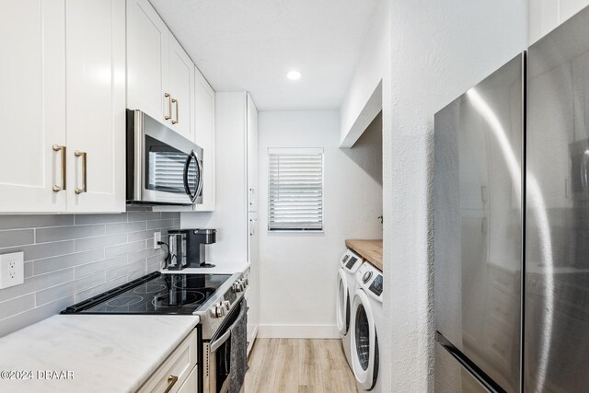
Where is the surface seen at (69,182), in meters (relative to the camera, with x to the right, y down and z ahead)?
(-0.72, -0.04, 1.03)

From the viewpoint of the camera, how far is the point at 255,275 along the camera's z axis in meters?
3.29

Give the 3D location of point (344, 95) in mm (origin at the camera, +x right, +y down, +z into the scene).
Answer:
(466, -940, 2996)

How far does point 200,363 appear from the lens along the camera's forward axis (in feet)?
4.78

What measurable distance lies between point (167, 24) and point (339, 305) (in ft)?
8.94

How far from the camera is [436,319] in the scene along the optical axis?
49.0 inches

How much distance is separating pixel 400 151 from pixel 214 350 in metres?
1.23

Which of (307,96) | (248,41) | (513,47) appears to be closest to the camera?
(513,47)

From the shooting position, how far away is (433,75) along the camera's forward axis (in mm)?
1354

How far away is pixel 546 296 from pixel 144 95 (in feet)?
5.49

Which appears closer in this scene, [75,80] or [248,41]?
[75,80]

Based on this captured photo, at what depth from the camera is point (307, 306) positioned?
352 centimetres

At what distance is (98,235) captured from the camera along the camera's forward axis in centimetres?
168

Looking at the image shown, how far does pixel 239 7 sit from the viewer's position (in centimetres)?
166

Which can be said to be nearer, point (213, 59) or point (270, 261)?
point (213, 59)

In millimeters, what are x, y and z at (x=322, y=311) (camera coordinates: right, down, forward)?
(305, 1251, 3506)

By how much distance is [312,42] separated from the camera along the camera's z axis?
2014 mm

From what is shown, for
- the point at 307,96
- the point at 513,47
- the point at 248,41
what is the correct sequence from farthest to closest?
the point at 307,96, the point at 248,41, the point at 513,47

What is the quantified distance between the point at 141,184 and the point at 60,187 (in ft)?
1.36

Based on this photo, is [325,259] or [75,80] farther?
[325,259]

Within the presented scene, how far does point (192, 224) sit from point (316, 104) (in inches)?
66.5

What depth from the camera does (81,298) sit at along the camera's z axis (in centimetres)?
154

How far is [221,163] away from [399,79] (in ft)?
6.19
